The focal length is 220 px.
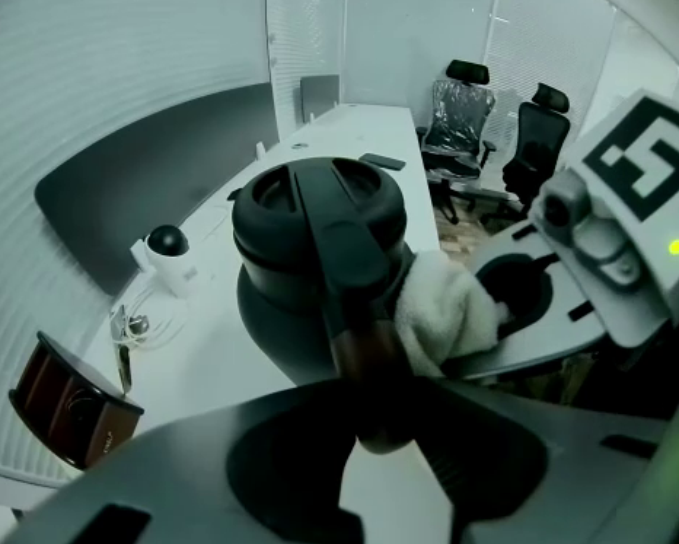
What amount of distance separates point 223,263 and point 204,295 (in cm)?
7.3

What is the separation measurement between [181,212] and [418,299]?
598mm

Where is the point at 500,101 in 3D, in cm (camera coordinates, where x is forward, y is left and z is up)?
(131.7, -134.6, 154.5)

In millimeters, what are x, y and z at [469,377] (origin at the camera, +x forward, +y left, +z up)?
(97, -67, -57)

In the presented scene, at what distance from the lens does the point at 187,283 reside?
1.069 ft

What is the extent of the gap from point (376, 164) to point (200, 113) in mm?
518

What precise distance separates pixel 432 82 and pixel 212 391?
233.1cm

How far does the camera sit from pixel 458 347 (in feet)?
0.317

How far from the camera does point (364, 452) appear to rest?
0.627 feet

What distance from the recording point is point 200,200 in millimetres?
544

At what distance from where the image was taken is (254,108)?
2.141 ft

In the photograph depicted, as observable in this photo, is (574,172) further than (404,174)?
No

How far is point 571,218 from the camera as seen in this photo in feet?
0.226

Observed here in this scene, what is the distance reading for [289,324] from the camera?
0.102 metres

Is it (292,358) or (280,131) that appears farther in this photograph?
(280,131)

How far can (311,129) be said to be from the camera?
40.37 inches

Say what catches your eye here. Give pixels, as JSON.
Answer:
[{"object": "kettle", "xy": [312, 212]}]

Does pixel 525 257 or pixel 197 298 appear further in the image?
pixel 197 298
